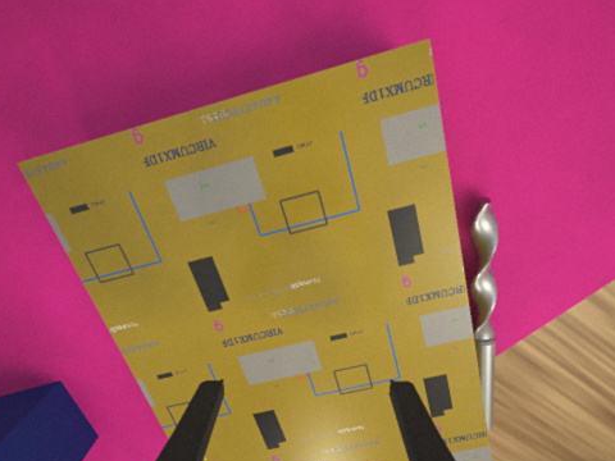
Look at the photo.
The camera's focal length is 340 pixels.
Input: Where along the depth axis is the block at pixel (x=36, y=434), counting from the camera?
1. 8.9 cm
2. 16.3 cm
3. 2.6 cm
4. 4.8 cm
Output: 2
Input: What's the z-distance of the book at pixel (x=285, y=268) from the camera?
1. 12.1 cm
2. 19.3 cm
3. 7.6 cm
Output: 1
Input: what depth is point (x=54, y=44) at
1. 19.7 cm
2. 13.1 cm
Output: 2
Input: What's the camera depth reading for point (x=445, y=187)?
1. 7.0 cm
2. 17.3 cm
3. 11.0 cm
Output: 3
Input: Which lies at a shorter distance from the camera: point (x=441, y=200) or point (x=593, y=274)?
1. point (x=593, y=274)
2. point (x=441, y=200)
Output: 2
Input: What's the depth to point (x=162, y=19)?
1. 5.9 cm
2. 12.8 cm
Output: 2
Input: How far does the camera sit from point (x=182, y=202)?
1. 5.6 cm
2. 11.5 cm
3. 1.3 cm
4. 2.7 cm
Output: 2
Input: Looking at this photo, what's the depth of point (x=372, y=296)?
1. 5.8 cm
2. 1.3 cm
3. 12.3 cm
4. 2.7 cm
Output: 3
